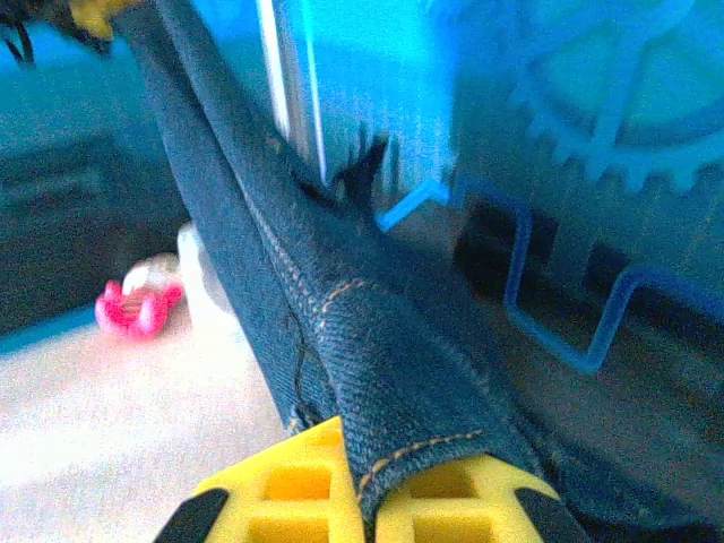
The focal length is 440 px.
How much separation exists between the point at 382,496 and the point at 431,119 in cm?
53.2

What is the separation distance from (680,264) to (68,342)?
2.825 ft

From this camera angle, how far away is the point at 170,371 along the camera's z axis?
683 mm

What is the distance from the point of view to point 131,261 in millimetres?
839

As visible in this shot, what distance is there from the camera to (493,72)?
0.437m

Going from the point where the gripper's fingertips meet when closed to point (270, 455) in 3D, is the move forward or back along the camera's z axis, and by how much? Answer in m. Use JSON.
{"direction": "back", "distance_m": 0.020}

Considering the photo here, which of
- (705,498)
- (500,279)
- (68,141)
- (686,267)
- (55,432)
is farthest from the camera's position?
(68,141)

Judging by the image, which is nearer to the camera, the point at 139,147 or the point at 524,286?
the point at 524,286

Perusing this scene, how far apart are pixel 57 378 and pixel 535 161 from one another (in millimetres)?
744

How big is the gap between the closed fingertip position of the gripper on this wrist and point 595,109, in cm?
37.1

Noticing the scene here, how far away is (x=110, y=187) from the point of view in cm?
75.4

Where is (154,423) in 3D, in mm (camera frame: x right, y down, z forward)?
(-289, 204, 608)

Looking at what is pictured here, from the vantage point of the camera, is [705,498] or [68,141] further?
[68,141]

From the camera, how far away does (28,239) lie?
72.5 centimetres

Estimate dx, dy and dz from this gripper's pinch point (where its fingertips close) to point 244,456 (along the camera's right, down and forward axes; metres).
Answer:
(-0.153, 0.196, 0.470)

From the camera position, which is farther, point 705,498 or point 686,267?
point 705,498

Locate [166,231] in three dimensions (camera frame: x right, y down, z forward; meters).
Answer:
(-0.377, -0.086, 0.846)

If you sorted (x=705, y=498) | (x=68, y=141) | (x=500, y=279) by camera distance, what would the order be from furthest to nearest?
(x=68, y=141), (x=500, y=279), (x=705, y=498)

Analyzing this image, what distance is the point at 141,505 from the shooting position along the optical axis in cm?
51.8

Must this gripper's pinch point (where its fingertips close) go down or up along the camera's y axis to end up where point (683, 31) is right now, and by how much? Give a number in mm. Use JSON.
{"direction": "up", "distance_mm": 198}

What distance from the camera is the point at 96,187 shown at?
2.434ft

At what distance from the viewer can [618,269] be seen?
15.50 inches

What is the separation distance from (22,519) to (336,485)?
64.5 cm

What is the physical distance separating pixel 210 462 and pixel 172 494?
55mm

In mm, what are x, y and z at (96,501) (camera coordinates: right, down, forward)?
(-319, 270, 523)

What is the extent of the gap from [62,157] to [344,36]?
1.576 feet

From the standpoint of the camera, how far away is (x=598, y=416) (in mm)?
469
